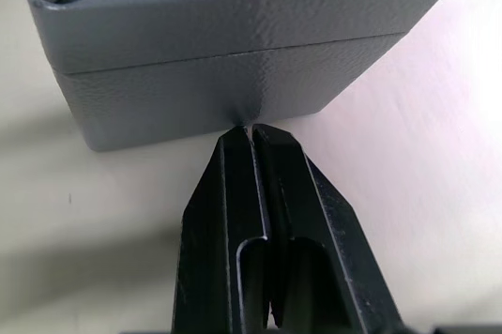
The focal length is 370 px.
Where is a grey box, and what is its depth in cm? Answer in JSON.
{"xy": [193, 12], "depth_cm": 5.6}
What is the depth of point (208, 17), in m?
0.06
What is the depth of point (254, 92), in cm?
8.5
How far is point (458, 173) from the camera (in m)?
0.12
